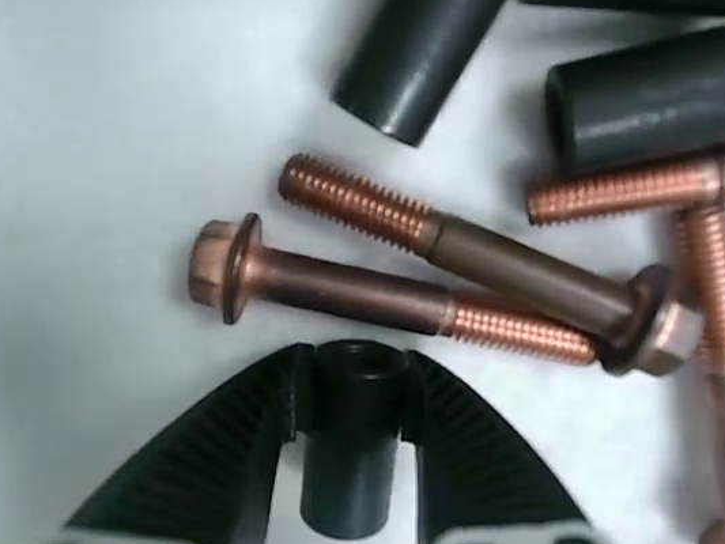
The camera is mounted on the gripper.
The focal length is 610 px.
How far do you reckon the copper bolt at (328, 290) is from the black sleeve at (351, 456) (centimeters)? Just the number.
3
Find the distance between point (661, 140) and point (384, 142). [centimeters] Just the number.
4
Checking: how far is the copper bolt at (328, 290) from my camera right now (centimeters)? Just the number.
10
The black sleeve at (351, 456) — depth (centimeters)? Just the number.
11
How far away from the viewer does point (661, 140) sit (centimeters)? Just the number.
9
